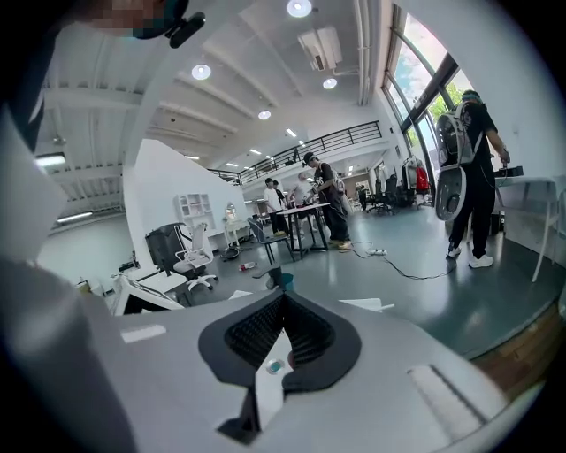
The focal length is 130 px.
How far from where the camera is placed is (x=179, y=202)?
2.768 metres

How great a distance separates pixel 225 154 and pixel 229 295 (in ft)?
27.827

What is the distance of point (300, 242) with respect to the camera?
191.0 cm

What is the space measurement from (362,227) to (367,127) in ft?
14.311

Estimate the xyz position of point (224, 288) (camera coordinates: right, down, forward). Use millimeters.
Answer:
(-797, 841, 1515)

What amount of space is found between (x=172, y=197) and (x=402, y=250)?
457.5 cm

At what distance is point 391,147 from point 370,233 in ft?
13.075

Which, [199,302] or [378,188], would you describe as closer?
[199,302]

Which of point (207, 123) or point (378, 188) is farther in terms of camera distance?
point (207, 123)

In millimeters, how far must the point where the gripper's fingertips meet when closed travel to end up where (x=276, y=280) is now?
304

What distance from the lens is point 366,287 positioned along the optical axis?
0.965 metres

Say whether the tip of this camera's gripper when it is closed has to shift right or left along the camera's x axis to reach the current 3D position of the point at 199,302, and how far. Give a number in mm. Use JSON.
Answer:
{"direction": "left", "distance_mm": 1012}

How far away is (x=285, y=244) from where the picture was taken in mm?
2941

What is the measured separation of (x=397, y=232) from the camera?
1851 mm

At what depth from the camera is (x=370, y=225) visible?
2.729 metres

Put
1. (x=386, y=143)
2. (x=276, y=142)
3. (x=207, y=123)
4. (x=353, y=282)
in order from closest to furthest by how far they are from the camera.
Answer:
(x=353, y=282) < (x=386, y=143) < (x=207, y=123) < (x=276, y=142)

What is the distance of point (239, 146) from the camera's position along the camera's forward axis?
6.933m

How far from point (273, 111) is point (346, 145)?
4.011 meters

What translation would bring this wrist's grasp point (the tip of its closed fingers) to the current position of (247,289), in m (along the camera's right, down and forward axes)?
(-0.448, 0.720, 1.313)

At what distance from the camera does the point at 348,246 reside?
191.3 centimetres

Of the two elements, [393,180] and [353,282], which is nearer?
[353,282]

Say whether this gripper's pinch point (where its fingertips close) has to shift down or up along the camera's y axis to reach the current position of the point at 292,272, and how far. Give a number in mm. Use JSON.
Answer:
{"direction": "down", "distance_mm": 561}

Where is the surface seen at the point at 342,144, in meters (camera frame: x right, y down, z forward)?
(2.343, -3.276, 4.826)

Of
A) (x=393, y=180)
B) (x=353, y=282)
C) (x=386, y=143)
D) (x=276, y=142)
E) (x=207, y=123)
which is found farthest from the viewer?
(x=276, y=142)

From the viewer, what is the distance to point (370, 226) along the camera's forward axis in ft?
8.649

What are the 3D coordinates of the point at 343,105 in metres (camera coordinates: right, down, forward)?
(2.405, -4.949, 4.245)

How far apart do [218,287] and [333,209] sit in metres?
1.968
